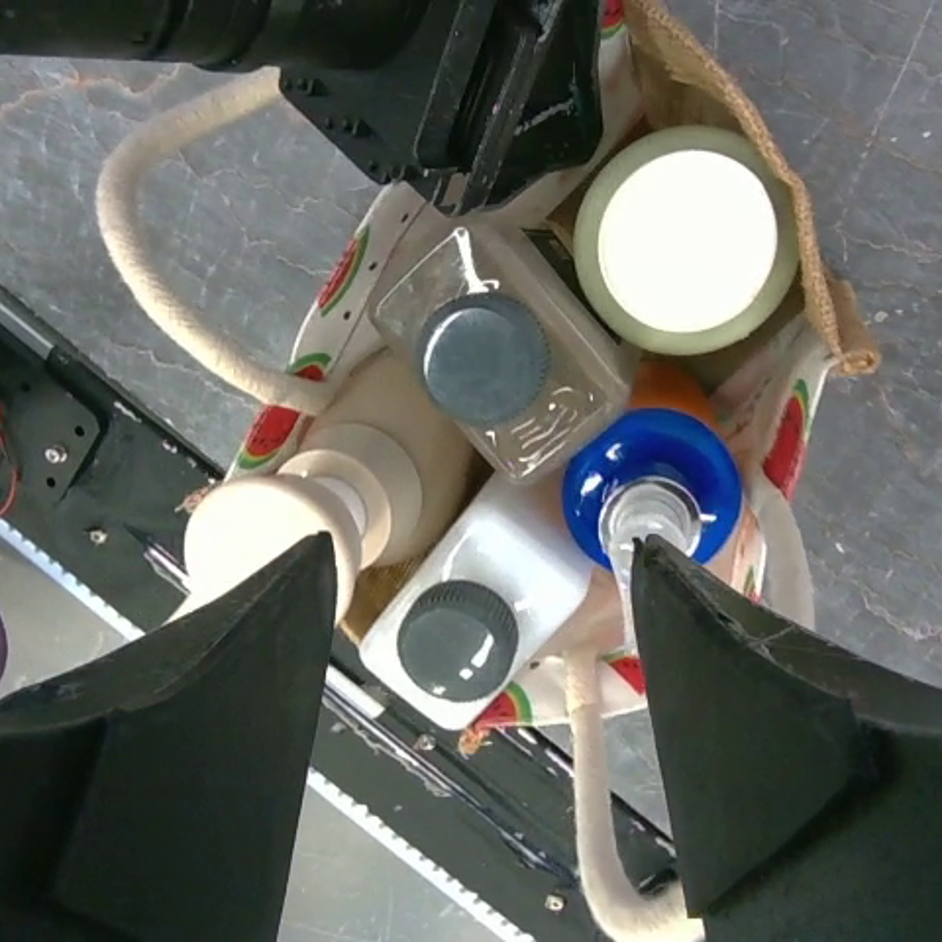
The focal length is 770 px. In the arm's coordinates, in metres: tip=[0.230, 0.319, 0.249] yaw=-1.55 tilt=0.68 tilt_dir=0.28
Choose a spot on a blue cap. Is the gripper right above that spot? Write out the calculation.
Blue cap: pixel (650, 442)
Where the gripper would land: (538, 467)
Error right in the image ≈ 0.032 m
Error up in the image ≈ 0.007 m
Image right, in the arm's axes = (cos(yaw), sin(yaw)) = (cos(-1.55), sin(-1.55)) = (0.021, -1.000)
Image up, in the arm's axes = (-sin(yaw), cos(yaw)) = (1.000, 0.021)
Move = error right × image right + error up × image up = 0.032 × (0.021, -1.000) + 0.007 × (1.000, 0.021) = (0.008, -0.032) m
Goal = tip + move = (0.230, 0.319) + (0.008, -0.032) = (0.238, 0.287) m
Distance to move = √(0.008² + (-0.032)²) = 0.033 m
Lined up (within 0.02 m)? 0.033 ≥ 0.02, so no
